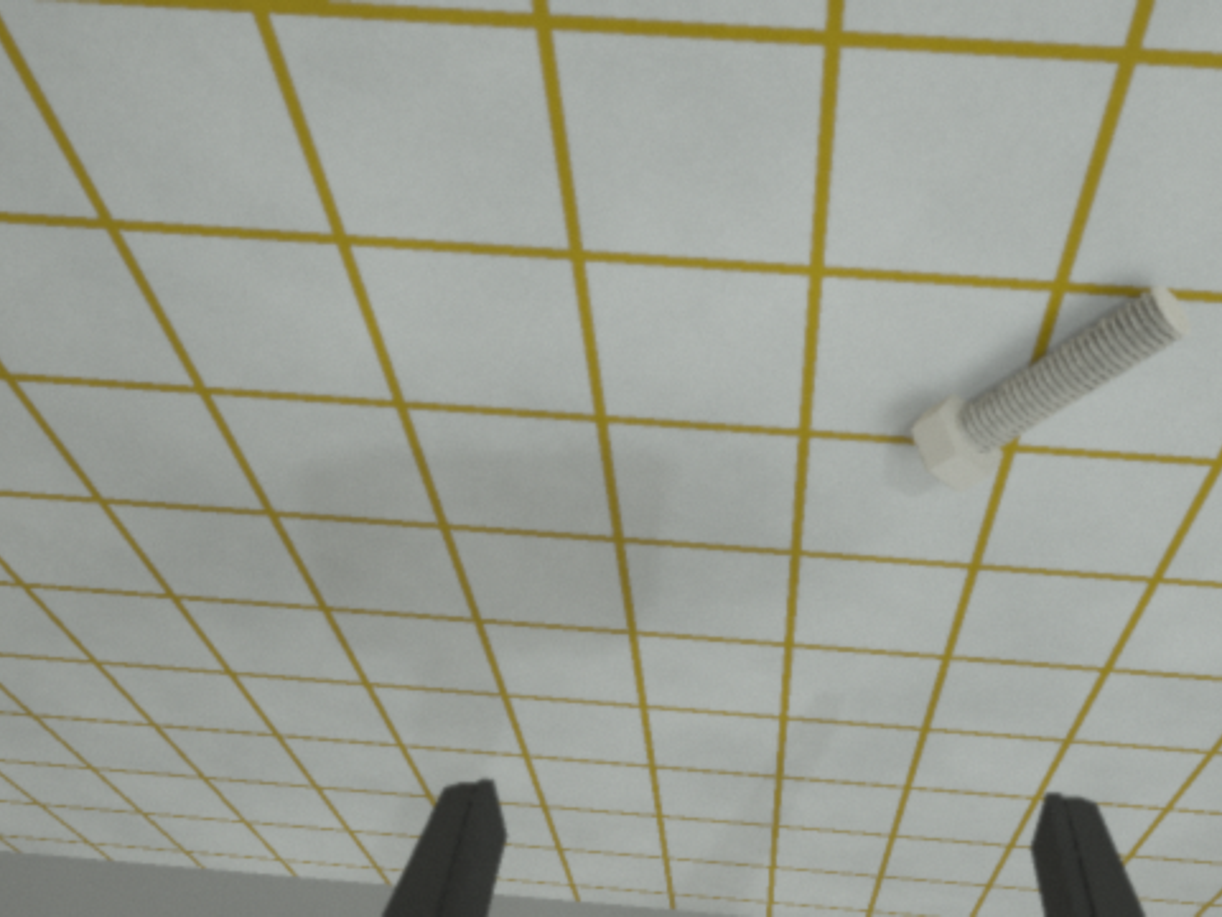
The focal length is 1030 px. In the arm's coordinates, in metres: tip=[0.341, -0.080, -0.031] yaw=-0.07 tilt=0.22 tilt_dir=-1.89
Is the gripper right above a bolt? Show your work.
Bolt: pixel (1042, 390)
Where the gripper would land: (797, 435)
Offset right in the picture ≈ 0.034 m
Offset up in the picture ≈ 0.022 m
Picture right, in the arm's axes = (cos(yaw), sin(yaw)) = (cos(-0.07), sin(-0.07)) = (0.998, -0.070)
Picture up, in the arm's axes = (-sin(yaw), cos(yaw)) = (0.070, 0.998)
Move = offset right × picture right + offset up × picture up = 0.034 × (0.998, -0.070) + 0.022 × (0.070, 0.998) = (0.035, 0.020) m
Target = tip + move = (0.341, -0.080) + (0.035, 0.020) = (0.376, -0.060) m
Distance to move = √(0.035² + 0.020²) = 0.040 m
Lined up (within 0.02 m)? 0.040 ≥ 0.02, so no
